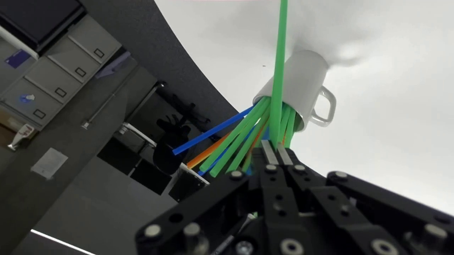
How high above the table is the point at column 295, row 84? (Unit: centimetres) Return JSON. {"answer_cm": 7}
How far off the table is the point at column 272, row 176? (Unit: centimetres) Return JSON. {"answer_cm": 25}
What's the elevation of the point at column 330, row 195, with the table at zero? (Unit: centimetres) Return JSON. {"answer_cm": 25}
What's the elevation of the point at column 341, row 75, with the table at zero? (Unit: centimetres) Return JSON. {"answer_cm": 0}
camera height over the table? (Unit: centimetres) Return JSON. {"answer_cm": 28}
